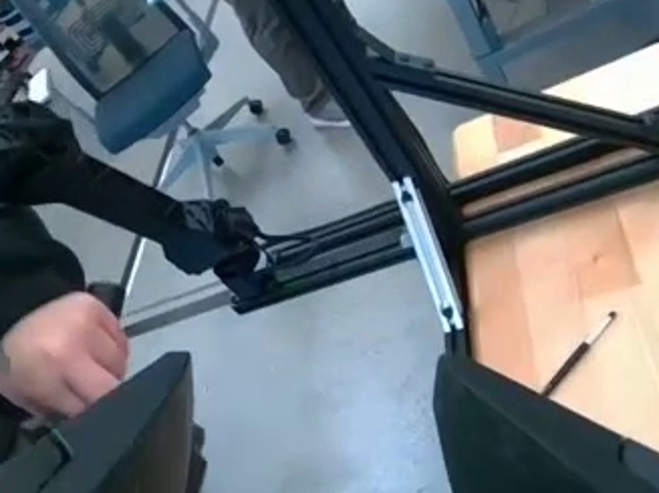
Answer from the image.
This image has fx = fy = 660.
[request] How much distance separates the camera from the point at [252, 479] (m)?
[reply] 1.70 m
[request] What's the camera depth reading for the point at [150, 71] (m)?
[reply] 2.60 m
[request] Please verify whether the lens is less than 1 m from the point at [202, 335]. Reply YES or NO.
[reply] NO
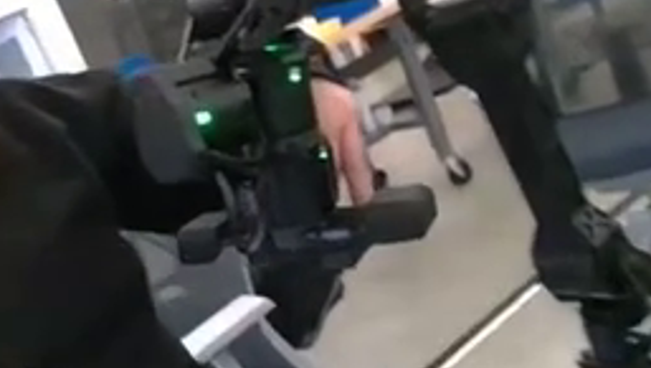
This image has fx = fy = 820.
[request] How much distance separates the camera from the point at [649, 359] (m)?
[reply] 0.85 m
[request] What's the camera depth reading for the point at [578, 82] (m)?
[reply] 3.03 m
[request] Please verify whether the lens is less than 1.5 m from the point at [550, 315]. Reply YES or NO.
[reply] NO
